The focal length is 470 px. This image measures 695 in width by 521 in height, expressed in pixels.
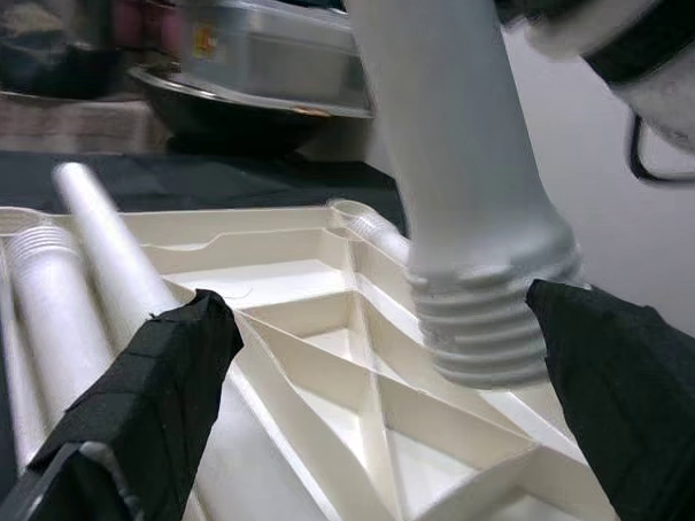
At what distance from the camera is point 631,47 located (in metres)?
0.139

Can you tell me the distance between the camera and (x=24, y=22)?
2.404 feet

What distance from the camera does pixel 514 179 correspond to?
0.135 m

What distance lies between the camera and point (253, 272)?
1.241ft

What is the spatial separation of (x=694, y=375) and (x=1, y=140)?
0.942 metres

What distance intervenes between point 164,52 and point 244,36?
290 millimetres

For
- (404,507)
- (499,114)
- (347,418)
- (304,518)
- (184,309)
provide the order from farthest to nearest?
1. (347,418)
2. (404,507)
3. (304,518)
4. (499,114)
5. (184,309)

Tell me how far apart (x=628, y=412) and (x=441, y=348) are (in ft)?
0.260

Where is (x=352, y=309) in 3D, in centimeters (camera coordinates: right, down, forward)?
(0.3, 3.5, 33.2)

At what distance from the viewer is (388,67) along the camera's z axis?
130 mm

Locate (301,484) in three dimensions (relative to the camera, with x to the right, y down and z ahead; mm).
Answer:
(-17, 81, 167)

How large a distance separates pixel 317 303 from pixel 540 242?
200mm

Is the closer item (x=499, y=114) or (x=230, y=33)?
(x=499, y=114)

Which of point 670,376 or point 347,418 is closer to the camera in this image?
point 670,376

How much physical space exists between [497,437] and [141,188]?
42.5 centimetres

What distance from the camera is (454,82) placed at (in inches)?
4.99

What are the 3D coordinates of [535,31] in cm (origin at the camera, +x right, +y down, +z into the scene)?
(5.6, -6.9, 13.8)

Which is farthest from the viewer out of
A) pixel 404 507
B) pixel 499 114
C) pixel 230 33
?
pixel 230 33

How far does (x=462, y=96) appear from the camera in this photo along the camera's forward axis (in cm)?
12.8

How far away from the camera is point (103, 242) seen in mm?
283

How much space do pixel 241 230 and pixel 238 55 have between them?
37.8 cm

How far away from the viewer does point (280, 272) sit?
0.388 meters

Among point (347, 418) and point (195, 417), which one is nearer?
point (195, 417)
